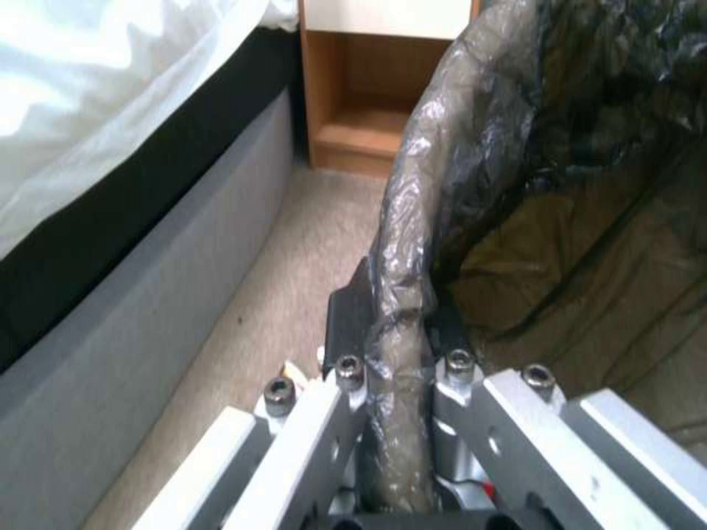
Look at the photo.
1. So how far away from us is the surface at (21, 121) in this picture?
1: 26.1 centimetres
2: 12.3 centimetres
1
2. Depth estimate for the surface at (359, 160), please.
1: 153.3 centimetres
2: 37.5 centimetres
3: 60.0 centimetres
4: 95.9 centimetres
4
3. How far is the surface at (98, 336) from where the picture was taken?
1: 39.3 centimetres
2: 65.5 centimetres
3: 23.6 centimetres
1
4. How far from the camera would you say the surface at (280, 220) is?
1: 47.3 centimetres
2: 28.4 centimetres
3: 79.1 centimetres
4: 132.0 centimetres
3
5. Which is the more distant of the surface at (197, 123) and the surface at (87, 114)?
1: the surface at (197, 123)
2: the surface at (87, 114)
1
